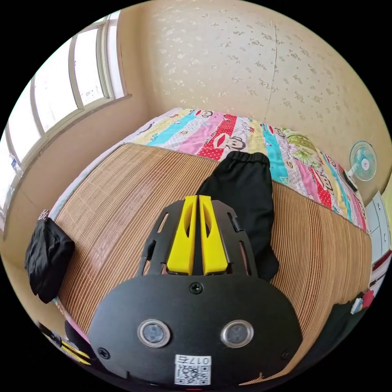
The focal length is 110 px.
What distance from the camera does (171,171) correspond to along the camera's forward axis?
415 mm

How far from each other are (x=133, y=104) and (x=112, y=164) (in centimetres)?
97.2

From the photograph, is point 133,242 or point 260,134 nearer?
point 133,242

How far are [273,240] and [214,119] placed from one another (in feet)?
2.97

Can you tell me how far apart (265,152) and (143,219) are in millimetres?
648

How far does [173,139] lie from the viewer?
0.57m

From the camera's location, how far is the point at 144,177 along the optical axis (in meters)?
0.40

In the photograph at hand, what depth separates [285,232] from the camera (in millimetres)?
276

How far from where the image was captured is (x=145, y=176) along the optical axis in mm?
401

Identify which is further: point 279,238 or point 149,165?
point 149,165

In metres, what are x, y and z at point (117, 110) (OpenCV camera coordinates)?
(-0.771, -0.873, 0.743)

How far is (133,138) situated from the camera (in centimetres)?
60.5

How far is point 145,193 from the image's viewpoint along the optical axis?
0.36 m

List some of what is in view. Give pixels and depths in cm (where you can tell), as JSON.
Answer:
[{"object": "pants", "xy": [245, 199]}, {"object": "quilt", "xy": [229, 134], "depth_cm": 61.3}]

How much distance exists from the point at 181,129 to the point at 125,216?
2.025ft

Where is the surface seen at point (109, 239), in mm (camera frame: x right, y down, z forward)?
(-247, 112, 261)

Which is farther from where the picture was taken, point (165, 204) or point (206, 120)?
point (206, 120)

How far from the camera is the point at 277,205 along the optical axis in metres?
0.33
